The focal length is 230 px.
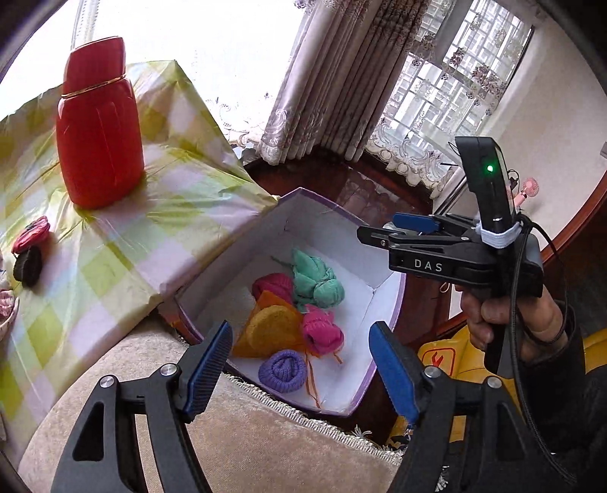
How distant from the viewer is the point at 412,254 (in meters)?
0.154

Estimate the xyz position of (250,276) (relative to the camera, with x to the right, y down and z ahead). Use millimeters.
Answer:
(-85, 25, 403)

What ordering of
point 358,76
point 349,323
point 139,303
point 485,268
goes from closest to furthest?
point 485,268 < point 139,303 < point 349,323 < point 358,76

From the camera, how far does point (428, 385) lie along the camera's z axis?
64 mm

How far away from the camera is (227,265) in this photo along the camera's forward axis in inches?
12.99

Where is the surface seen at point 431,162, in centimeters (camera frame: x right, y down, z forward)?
(105.1, -79.0, 151.8)

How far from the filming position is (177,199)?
276mm

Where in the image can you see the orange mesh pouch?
(271, 330)

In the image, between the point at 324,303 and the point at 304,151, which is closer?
the point at 324,303

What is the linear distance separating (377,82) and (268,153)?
0.918m

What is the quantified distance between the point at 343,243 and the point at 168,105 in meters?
0.422

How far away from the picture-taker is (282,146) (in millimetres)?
1214

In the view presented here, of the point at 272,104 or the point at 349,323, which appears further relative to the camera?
the point at 272,104

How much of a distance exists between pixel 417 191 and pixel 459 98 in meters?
0.935

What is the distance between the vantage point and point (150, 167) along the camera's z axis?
0.299m

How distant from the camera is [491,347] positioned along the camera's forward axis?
146 mm

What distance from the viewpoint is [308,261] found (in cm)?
40.3

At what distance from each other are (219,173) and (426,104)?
6.298ft
